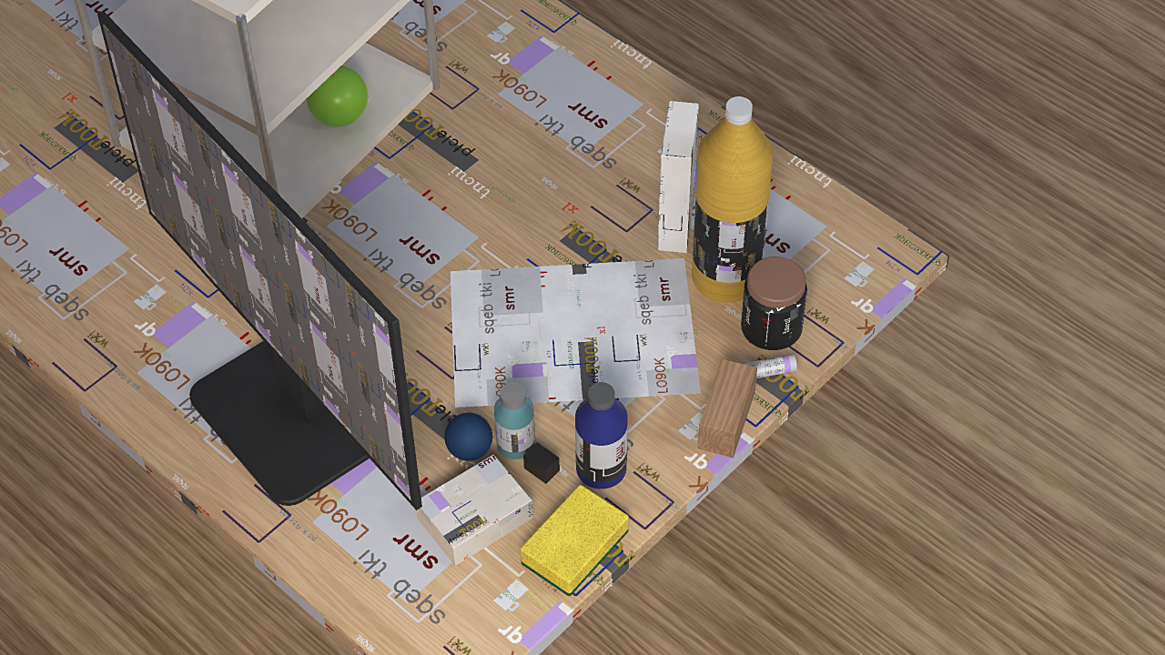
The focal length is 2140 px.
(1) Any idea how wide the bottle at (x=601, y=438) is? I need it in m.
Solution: I'd put it at 0.06 m.
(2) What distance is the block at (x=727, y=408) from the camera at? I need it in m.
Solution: Roughly 2.51 m.
